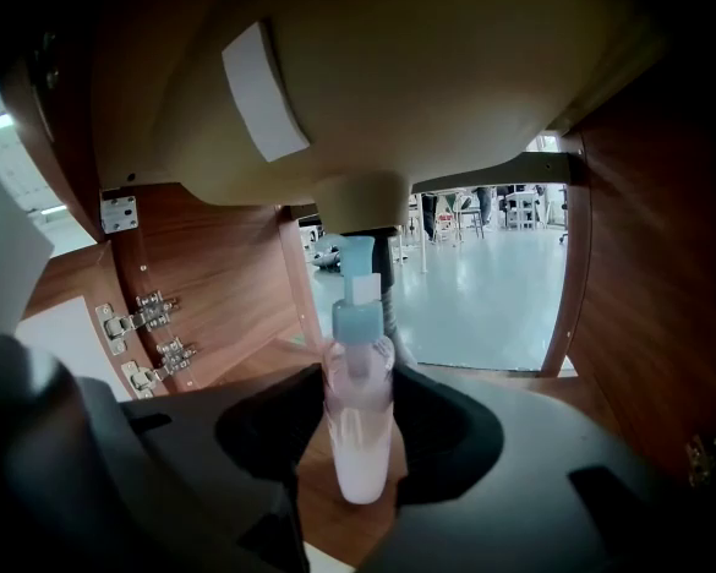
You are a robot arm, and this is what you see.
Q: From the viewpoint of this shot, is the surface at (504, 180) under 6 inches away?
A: no
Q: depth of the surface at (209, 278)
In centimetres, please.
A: approx. 27.4 centimetres
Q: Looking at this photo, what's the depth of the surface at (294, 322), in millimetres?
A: approx. 480 millimetres
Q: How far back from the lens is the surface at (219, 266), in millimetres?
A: approx. 289 millimetres
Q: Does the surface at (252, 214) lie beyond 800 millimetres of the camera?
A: no
